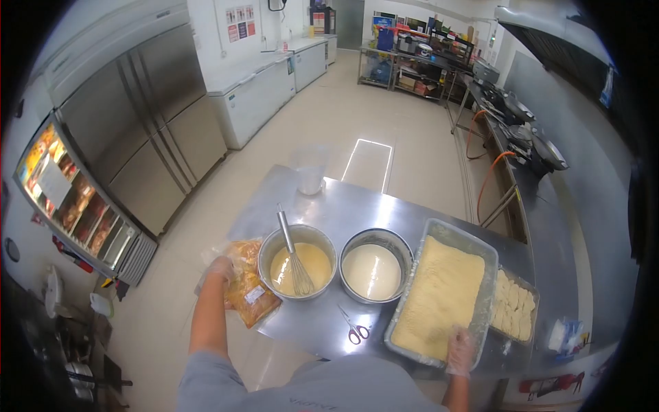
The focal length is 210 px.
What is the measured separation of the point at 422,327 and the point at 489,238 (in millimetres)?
580

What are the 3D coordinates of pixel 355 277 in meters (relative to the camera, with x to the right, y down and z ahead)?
(0.111, 0.231, 0.689)

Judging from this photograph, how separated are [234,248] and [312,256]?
28.2cm

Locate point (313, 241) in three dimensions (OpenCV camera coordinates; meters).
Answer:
(-0.029, 0.102, 0.672)

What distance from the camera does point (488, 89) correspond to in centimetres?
210.3

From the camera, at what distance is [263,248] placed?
63.6 centimetres

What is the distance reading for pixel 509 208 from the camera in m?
1.873

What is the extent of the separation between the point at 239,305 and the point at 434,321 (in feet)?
2.097

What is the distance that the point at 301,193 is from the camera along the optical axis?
0.948m

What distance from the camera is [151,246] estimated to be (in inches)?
64.14

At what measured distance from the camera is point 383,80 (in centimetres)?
365.9

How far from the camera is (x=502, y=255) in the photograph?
761 mm

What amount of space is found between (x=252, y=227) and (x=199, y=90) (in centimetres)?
158.9

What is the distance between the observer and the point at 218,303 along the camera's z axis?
40.6 cm

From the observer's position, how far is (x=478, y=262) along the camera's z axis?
63.7 cm

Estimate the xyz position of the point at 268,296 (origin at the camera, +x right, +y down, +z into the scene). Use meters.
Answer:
(-0.178, 0.281, 0.629)
